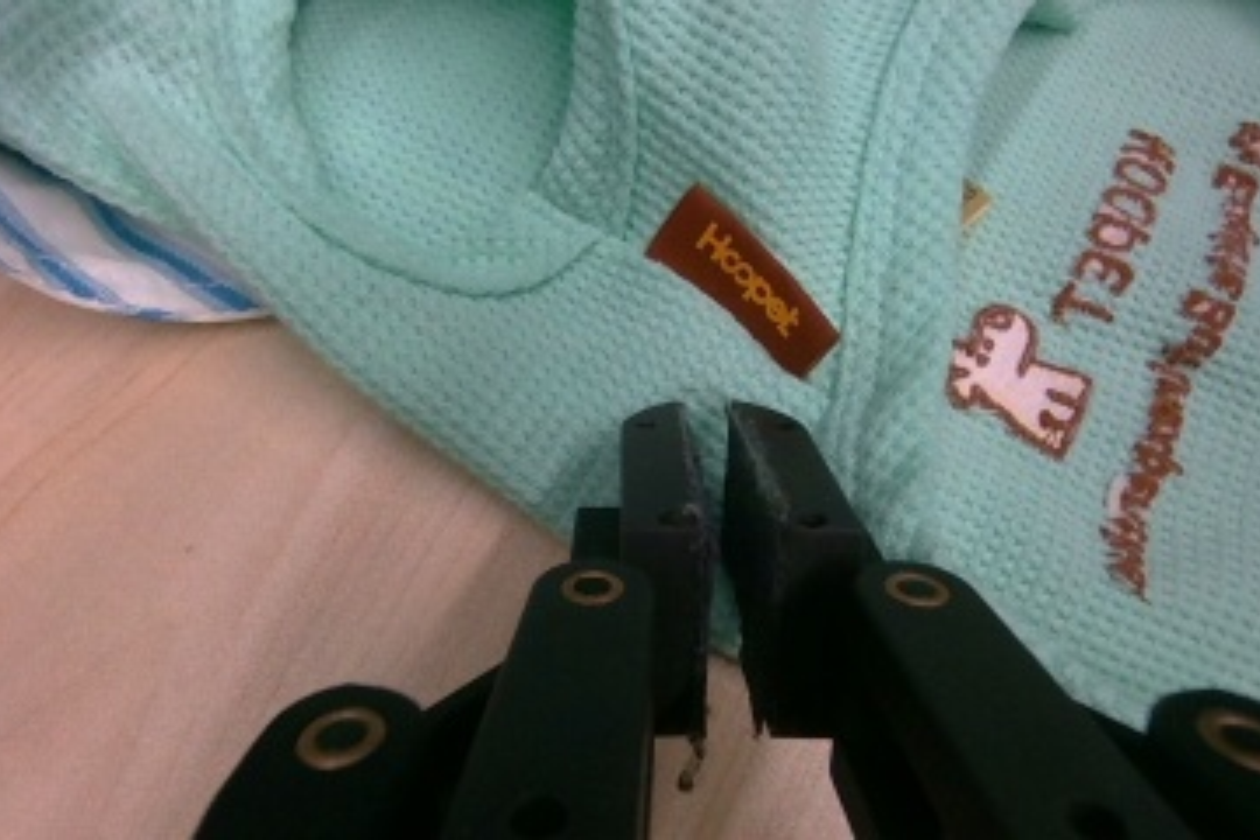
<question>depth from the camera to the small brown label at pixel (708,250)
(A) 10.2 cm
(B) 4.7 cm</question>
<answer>A</answer>
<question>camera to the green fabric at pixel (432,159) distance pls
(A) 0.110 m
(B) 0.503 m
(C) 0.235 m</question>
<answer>A</answer>
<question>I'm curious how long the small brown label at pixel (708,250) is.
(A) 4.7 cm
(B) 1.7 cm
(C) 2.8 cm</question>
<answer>C</answer>
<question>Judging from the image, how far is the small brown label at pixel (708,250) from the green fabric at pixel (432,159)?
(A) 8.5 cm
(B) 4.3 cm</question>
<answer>B</answer>
